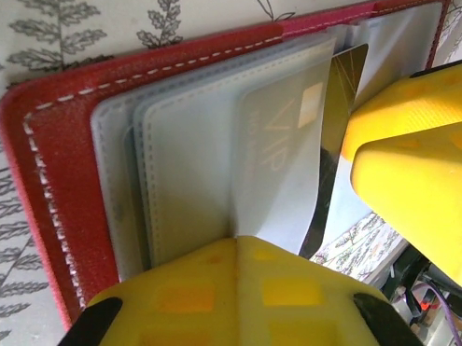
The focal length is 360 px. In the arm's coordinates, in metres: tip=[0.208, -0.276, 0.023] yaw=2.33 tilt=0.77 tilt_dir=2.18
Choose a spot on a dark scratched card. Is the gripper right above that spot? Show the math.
Dark scratched card: pixel (350, 76)
Where the gripper would land: (209, 232)
Offset right in the picture ≈ 0.051 m
Offset up in the picture ≈ 0.032 m
Picture right, in the arm's axes = (cos(yaw), sin(yaw)) = (cos(2.33), sin(2.33)) = (-0.688, 0.725)
Picture up, in the arm's axes = (-sin(yaw), cos(yaw)) = (-0.725, -0.688)
Move = offset right · picture right + offset up · picture up = 0.051 · (-0.688, 0.725) + 0.032 · (-0.725, -0.688) = (-0.058, 0.015) m
New position = tip + move = (0.208, -0.276) + (-0.058, 0.015) = (0.150, -0.261) m
Distance to move = √((-0.058)² + 0.015²) = 0.060 m
Lined up (within 0.02 m)? 0.060 ≥ 0.02, so no
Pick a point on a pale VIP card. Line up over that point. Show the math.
Pale VIP card: pixel (278, 151)
Where the gripper would land: (209, 232)
Offset right in the picture ≈ 0.019 m
Offset up in the picture ≈ 0.022 m
Picture right, in the arm's axes = (cos(yaw), sin(yaw)) = (cos(2.33), sin(2.33)) = (-0.688, 0.725)
Picture up, in the arm's axes = (-sin(yaw), cos(yaw)) = (-0.725, -0.688)
Move = offset right · picture right + offset up · picture up = 0.019 · (-0.688, 0.725) + 0.022 · (-0.725, -0.688) = (-0.029, -0.001) m
New position = tip + move = (0.208, -0.276) + (-0.029, -0.001) = (0.179, -0.277) m
Distance to move = √((-0.029)² + (-0.001)²) = 0.029 m
Already lined up (within 0.02 m)? 0.029 ≥ 0.02, so no
